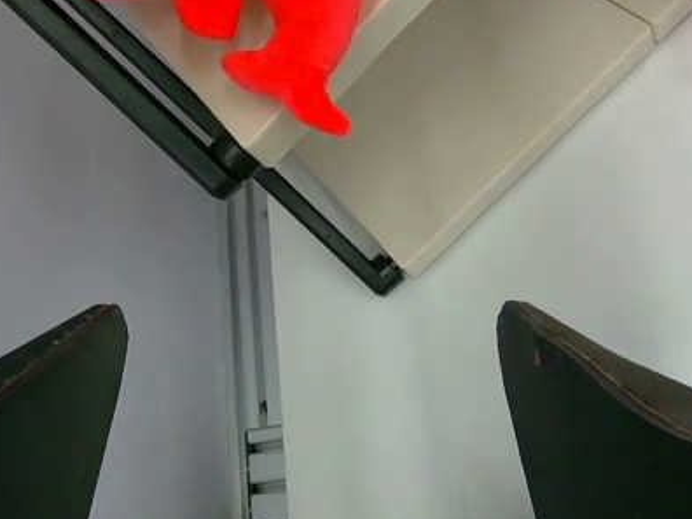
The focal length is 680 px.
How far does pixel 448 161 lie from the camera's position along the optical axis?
1.597 feet

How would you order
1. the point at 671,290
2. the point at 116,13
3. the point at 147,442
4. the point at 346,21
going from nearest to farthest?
1. the point at 346,21
2. the point at 116,13
3. the point at 671,290
4. the point at 147,442

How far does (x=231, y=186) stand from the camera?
12.58 inches

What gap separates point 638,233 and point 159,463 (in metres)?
0.370

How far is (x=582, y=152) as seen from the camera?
0.474 m

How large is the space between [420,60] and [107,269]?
0.284 meters

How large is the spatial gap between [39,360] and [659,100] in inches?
18.00

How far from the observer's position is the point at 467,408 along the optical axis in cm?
46.0

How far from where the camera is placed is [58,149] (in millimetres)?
474

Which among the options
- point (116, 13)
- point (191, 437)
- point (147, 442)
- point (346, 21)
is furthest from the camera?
point (191, 437)

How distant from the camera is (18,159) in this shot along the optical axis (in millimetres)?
441

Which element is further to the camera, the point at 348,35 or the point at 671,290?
the point at 671,290

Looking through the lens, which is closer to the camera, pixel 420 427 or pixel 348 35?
pixel 348 35

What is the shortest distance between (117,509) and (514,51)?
16.57 inches

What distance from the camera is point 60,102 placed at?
0.485 metres

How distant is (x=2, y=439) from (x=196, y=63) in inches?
10.53

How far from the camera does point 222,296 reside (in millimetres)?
606

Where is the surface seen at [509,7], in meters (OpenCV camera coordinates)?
(0.119, -0.185, 0.500)

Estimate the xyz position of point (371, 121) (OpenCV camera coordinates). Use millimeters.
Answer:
(19, -106, 524)

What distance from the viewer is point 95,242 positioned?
1.609 ft

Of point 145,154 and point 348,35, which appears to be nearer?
point 348,35

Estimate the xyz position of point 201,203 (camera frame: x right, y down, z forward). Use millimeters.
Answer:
(-134, -52, 624)

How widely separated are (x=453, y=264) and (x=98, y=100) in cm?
30.2
